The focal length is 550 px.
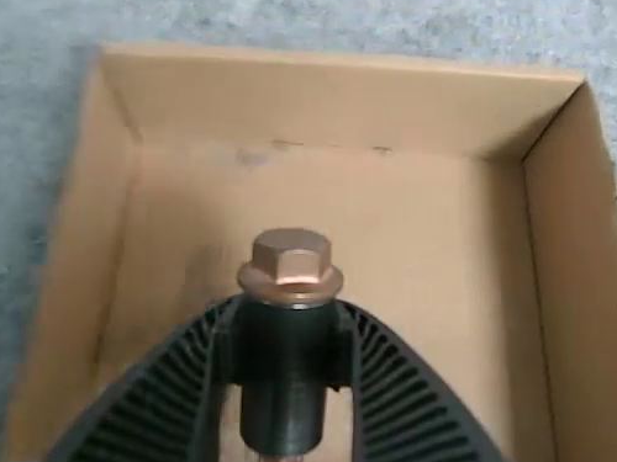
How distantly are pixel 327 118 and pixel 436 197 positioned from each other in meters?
0.05

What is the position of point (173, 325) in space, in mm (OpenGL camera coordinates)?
(-45, -32, -188)

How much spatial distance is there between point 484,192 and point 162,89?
123 mm

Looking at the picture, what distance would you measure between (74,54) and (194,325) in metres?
0.16

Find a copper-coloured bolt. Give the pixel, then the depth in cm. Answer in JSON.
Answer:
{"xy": [290, 265], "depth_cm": 10.9}

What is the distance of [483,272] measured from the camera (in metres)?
0.20

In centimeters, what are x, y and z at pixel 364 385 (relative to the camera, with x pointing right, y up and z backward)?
(1.0, -2.7, -9.9)

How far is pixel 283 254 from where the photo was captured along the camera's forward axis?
0.11 metres

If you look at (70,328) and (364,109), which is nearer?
(70,328)

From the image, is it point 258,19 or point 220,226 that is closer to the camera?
point 220,226

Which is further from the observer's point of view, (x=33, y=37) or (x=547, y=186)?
(x=33, y=37)

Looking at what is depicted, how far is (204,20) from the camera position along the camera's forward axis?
9.29 inches

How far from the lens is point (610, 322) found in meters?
0.15

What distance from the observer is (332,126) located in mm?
201

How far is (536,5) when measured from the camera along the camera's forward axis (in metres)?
0.25

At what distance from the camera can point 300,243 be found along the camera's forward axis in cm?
11.2

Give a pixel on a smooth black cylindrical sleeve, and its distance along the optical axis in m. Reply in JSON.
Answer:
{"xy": [285, 377], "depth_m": 0.114}

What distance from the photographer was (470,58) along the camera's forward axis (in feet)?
0.77

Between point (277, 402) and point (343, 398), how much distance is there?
0.07m
